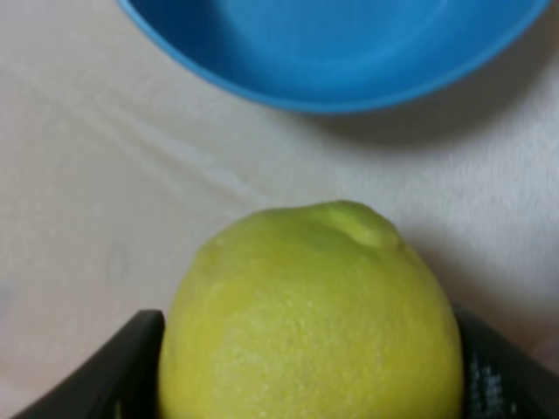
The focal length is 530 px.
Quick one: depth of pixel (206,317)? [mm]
89 mm

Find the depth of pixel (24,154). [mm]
181 mm

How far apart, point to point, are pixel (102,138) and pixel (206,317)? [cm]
11.0 cm

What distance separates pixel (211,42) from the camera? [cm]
15.3 cm

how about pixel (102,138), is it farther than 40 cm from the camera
no

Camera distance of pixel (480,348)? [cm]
10.6 cm

